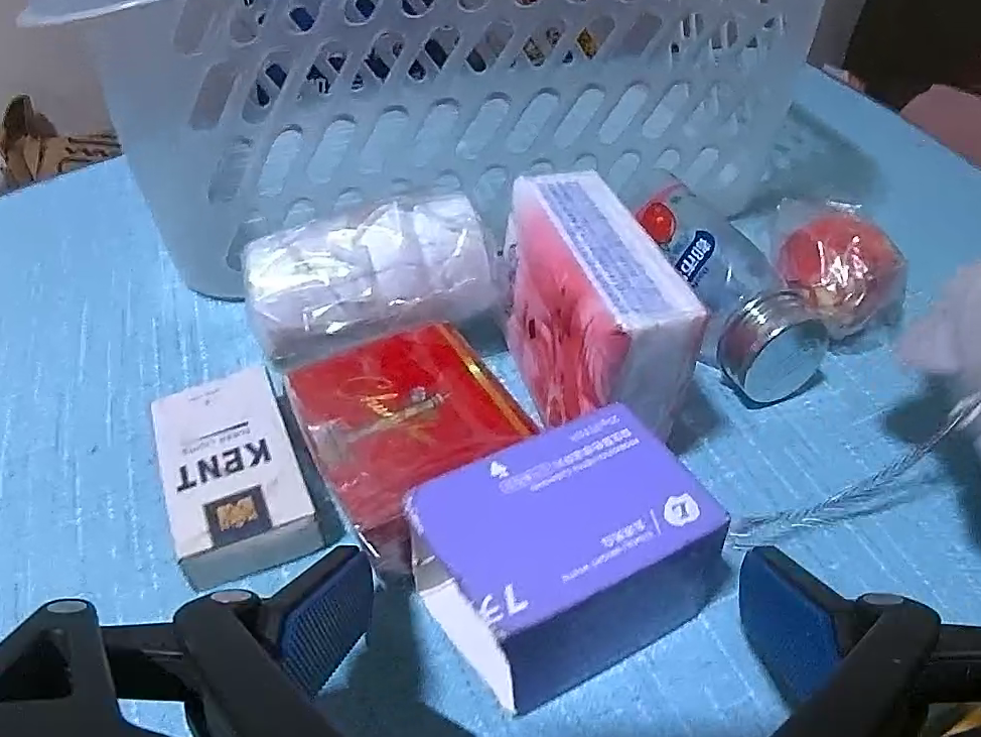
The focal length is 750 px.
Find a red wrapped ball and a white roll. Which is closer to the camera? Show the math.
Red wrapped ball: at (837, 268), depth ≈ 23.4 cm
White roll: at (374, 268), depth ≈ 20.3 cm
Comparison: 20.3 < 23.4
Closer to the camera: white roll
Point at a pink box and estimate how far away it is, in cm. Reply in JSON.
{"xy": [605, 309], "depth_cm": 16.8}
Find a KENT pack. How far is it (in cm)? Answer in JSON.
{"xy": [233, 480], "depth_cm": 17.4}
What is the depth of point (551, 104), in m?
0.232
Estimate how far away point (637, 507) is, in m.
0.146
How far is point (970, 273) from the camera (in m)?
0.169
